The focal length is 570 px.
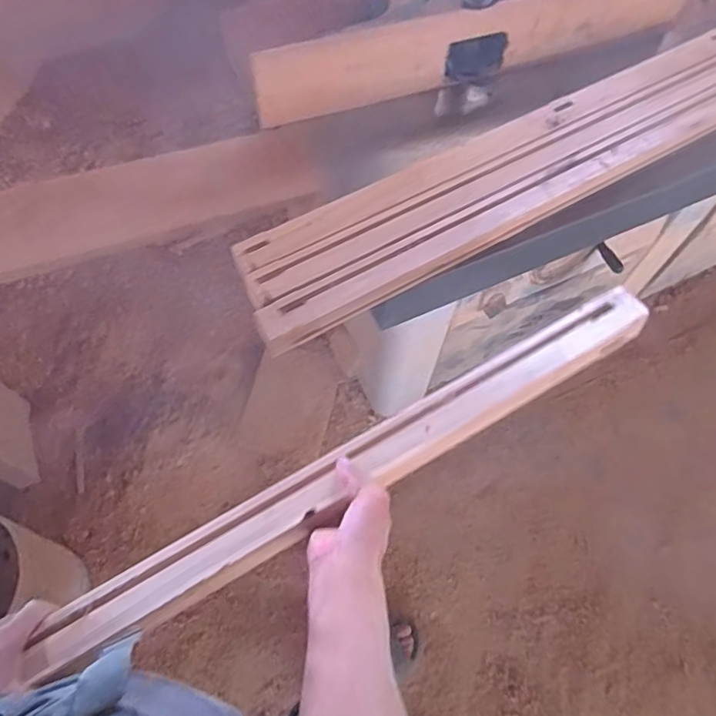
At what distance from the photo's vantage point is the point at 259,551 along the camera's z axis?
0.58 m

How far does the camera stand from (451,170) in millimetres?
860

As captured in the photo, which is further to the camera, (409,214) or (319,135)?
(319,135)

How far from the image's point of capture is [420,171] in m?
0.86

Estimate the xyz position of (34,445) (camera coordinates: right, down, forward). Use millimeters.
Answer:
(-824, 222, 1463)

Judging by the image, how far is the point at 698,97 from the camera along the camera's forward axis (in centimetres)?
94.0

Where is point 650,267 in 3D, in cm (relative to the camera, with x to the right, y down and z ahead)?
(72.9, -22.6, 143.4)

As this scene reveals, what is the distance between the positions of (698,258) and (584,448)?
60.1cm

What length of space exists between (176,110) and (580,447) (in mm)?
1389

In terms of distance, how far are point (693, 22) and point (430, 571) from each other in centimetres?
130.0

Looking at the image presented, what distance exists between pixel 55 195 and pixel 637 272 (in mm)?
1284

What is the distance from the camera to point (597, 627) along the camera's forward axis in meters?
1.34

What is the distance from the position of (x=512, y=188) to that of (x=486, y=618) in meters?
1.00

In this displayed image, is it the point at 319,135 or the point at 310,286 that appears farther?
the point at 319,135

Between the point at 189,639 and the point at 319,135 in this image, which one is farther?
the point at 189,639

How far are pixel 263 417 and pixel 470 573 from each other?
2.177 ft

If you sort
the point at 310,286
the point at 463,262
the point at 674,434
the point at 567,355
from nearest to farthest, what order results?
the point at 567,355 → the point at 310,286 → the point at 463,262 → the point at 674,434

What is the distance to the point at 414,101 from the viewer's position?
0.99 metres

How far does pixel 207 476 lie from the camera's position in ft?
4.93

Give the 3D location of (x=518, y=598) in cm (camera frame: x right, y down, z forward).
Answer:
(38.3, 57.4, 137.2)

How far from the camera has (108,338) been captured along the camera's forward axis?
5.291ft

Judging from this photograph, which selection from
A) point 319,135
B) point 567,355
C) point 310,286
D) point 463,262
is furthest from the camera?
point 319,135

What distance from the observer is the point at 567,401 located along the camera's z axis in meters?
1.59
